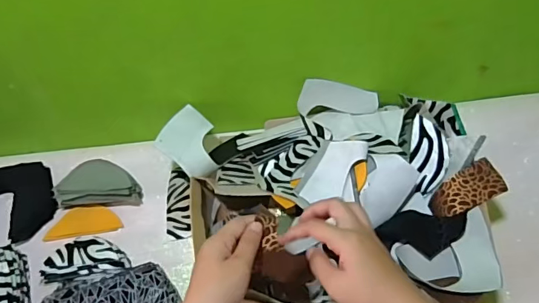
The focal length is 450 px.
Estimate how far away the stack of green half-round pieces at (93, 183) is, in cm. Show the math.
Opposite edges: (53, 190), (140, 185)
True size ~ 13.4 cm
Size in the image = sqrt((140 - 53)**2 + (190 - 185)**2) = 87 px
Distance = focal length * true size / size in the image = 450 * 13.4 / 87 = 69.3 cm
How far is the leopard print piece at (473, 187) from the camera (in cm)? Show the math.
Opposite edges: (430, 209), (499, 172)
True size ~ 9.3 cm
Size in the image = sqrt((499 - 430)**2 + (209 - 172)**2) = 78 px
Distance = focal length * true size / size in the image = 450 * 9.3 / 78 = 53.7 cm
